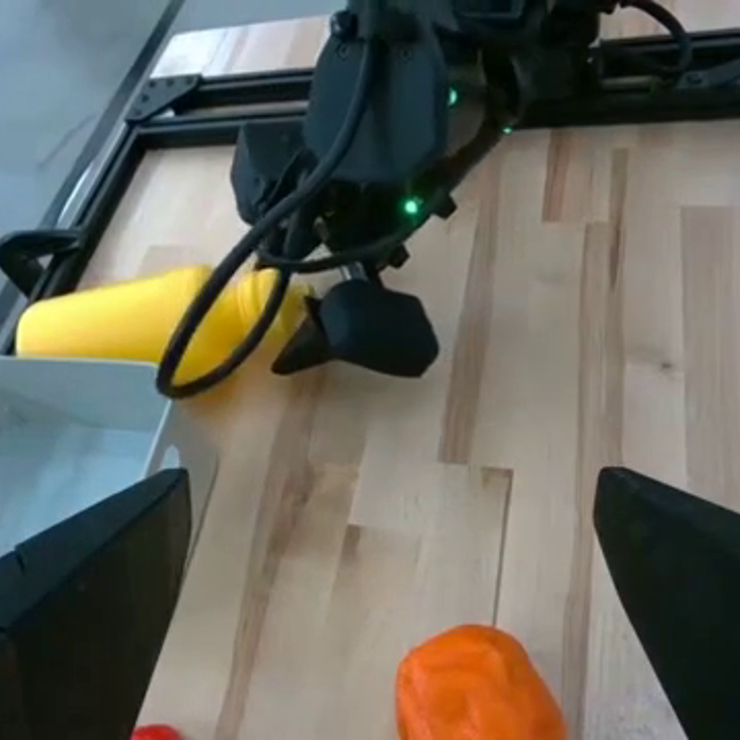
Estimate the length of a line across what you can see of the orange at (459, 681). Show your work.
True size ≈ 5.9 cm
Edge pixels: (397, 681), (543, 681)
Size in pixels = 543 - 397 = 146 px
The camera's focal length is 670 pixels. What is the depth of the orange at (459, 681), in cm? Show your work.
Distance = focal length × true size / size in pixels = 670 × 5.9 / 146 = 27.1 cm
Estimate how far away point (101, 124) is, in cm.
231.9
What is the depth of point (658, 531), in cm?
8.9
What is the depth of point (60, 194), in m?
2.161
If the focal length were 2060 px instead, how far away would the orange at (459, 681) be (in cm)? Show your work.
Distance = focal length × true size / size in pixels = 2060 × 5.9 / 146 = 83.2 cm
